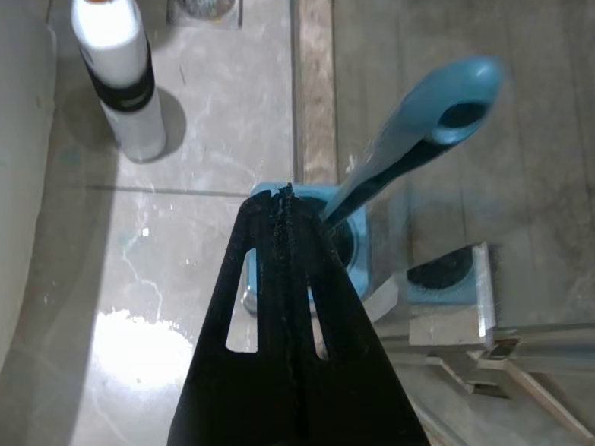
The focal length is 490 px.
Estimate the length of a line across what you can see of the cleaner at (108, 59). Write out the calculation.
Physical span ≈ 5.6 cm
Opposite edges: (86, 67), (148, 46)
Span in the image = √((148 − 86)² + (67 − 46)²) = 65 px
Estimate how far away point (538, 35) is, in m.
0.678
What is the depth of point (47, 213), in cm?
59.2
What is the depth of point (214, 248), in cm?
59.4
